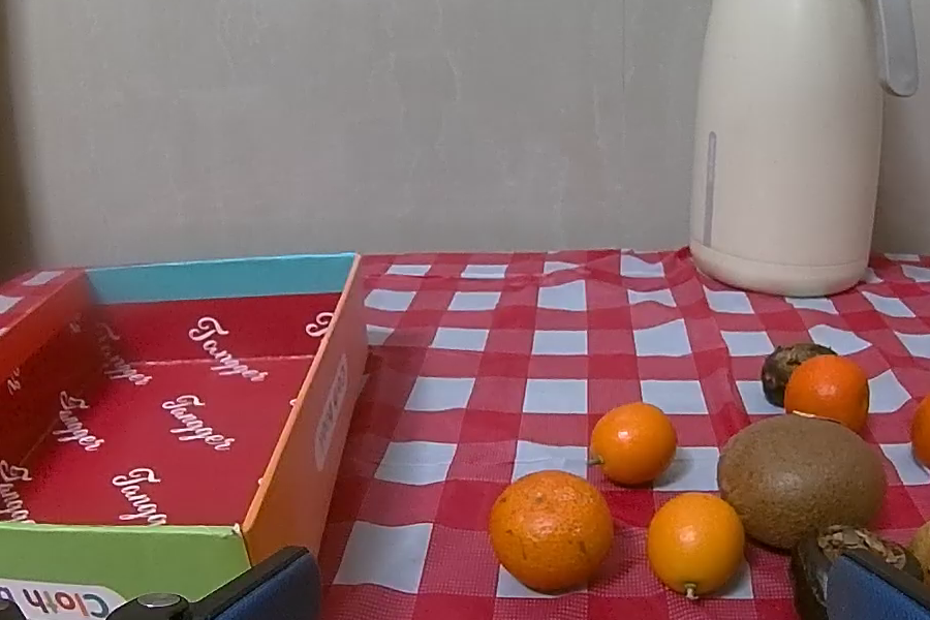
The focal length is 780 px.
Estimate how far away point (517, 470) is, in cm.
31.1
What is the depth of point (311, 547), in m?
0.242
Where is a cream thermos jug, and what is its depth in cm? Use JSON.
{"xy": [795, 99], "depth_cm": 44.2}
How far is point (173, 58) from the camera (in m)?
0.549
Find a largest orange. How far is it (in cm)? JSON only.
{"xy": [552, 529], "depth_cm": 23.3}
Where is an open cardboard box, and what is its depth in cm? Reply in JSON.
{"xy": [91, 441], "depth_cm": 31.3}
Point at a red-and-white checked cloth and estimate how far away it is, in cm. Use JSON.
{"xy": [577, 317], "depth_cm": 45.8}
